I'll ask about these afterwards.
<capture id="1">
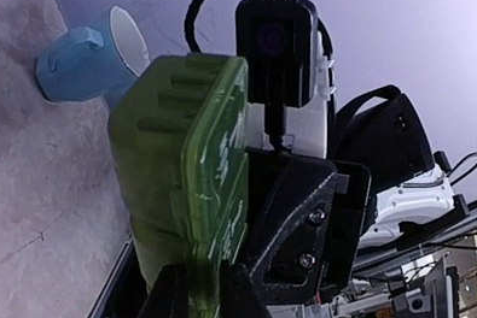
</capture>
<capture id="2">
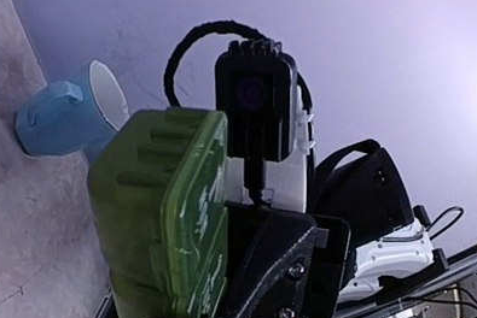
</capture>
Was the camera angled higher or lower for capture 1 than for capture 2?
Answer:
lower
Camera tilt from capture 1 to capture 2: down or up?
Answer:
up
